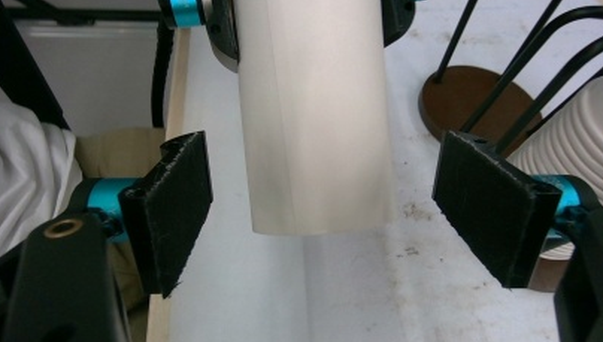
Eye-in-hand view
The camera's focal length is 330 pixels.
Q: How do pixel (x=0, y=145) and pixel (x=293, y=202) compare, which is closer to the camera?
A: pixel (x=293, y=202)
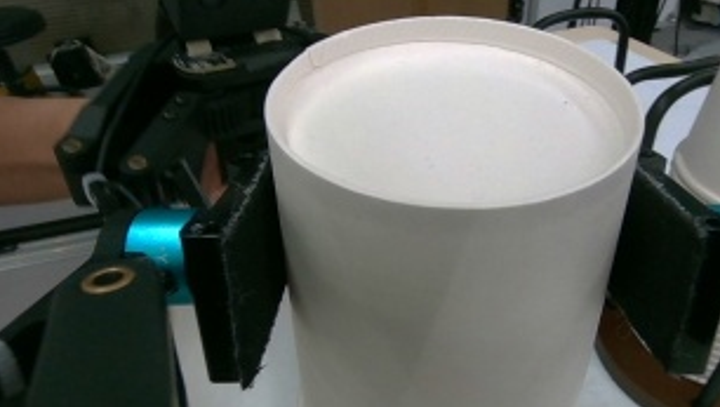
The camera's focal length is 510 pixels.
Q: How do pixel (x=260, y=17) and pixel (x=481, y=15) compare, which is closer to the camera?
A: pixel (x=260, y=17)
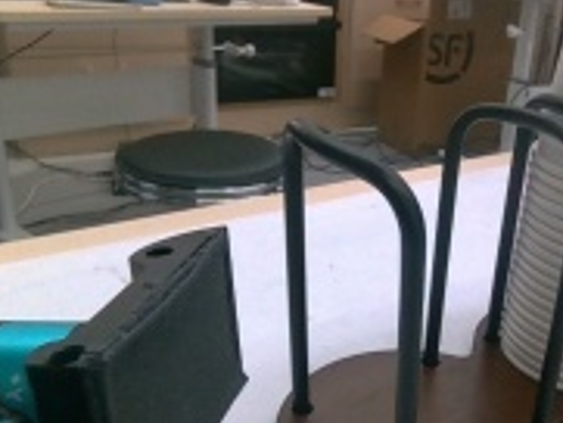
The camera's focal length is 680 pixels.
Q: How do pixel (x=275, y=269) and pixel (x=390, y=365) compare, which is closer to the camera?
A: pixel (x=390, y=365)
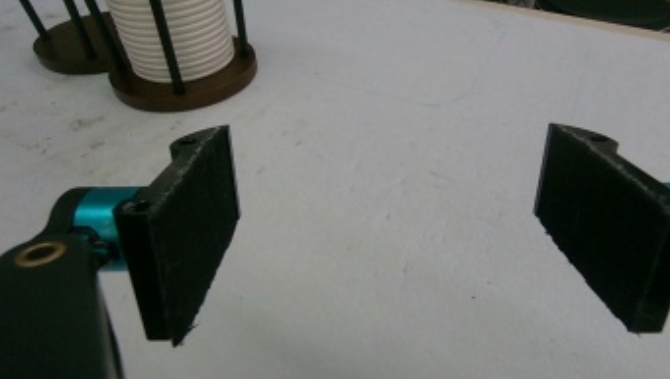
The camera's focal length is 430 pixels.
Q: How do pixel (x=325, y=144) and pixel (x=258, y=370) compare, which is closer to the camera?
A: pixel (x=258, y=370)
